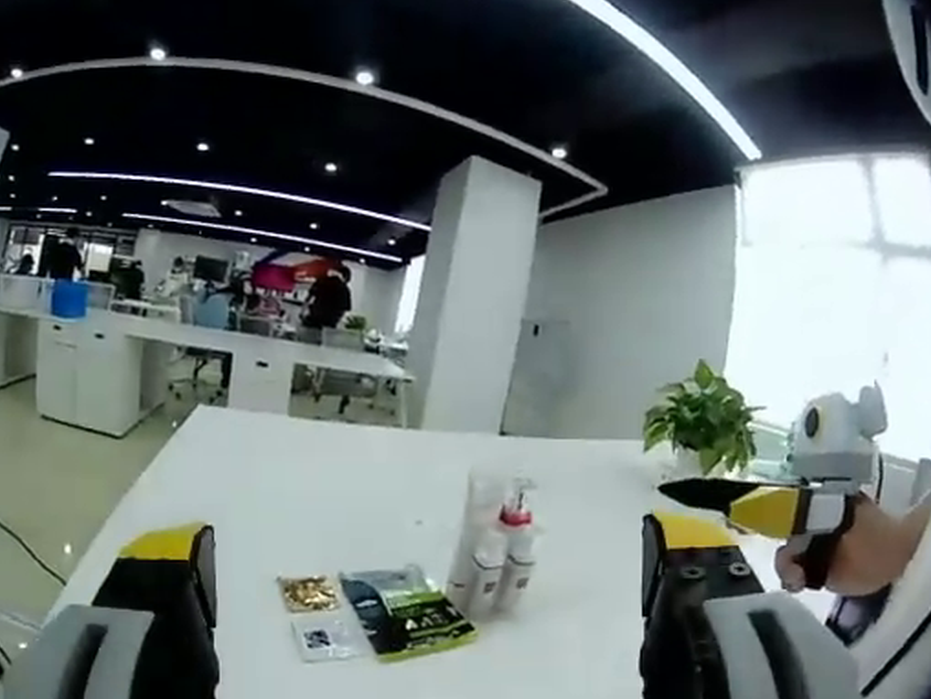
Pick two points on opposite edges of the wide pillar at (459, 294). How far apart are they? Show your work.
Real span: about 85.3 cm
Edges: (421, 287), (524, 306)
Span in pixels = sqrt((524 - 421)^2 + (306 - 287)^2) = 105 px
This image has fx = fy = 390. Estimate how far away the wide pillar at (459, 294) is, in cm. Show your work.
Distance from the camera = focal length * real span / span in pixels = 390 * 85.3 / 105 = 316.8 cm
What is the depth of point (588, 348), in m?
3.12
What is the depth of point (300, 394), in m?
3.55
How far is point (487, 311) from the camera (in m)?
2.98
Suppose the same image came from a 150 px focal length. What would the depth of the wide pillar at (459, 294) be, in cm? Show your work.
Distance from the camera = focal length * real span / span in pixels = 150 * 85.3 / 105 = 121.9 cm
